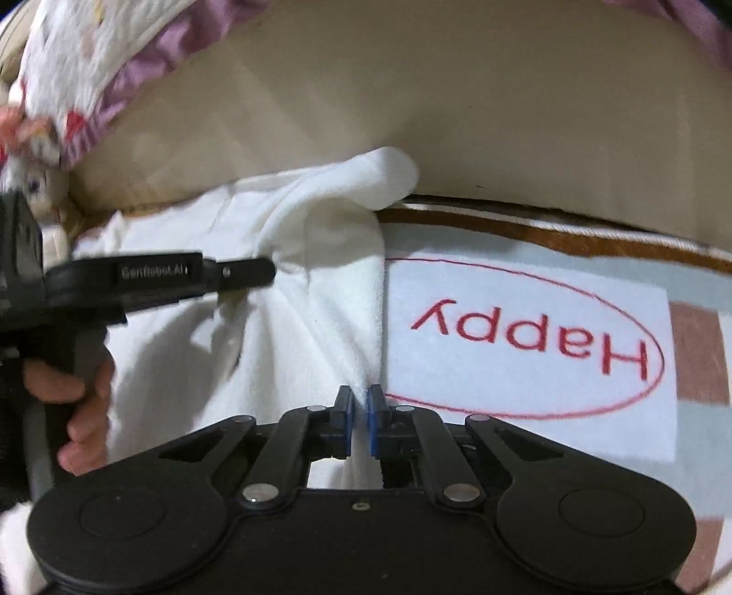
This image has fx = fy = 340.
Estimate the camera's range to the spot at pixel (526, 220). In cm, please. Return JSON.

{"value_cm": 19.0}

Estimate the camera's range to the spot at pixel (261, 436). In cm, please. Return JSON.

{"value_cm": 8.6}

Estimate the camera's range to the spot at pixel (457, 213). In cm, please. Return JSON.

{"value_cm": 21.1}

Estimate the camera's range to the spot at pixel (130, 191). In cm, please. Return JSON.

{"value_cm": 44.5}

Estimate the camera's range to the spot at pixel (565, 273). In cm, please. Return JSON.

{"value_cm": 16.1}

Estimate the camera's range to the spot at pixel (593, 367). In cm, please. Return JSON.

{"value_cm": 12.9}

